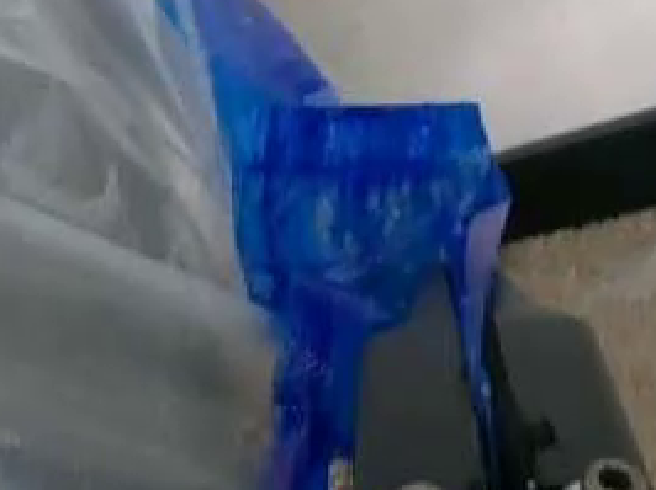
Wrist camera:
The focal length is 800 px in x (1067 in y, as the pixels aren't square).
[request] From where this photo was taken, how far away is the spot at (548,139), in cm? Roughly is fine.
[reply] 51 centimetres
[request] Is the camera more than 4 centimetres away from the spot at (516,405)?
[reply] Yes
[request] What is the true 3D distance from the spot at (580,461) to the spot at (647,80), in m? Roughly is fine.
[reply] 0.42 metres
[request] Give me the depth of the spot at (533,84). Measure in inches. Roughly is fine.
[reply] 19 inches
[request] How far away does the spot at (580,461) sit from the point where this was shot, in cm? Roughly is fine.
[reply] 10 centimetres
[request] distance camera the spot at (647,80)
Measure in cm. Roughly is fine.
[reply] 47 centimetres
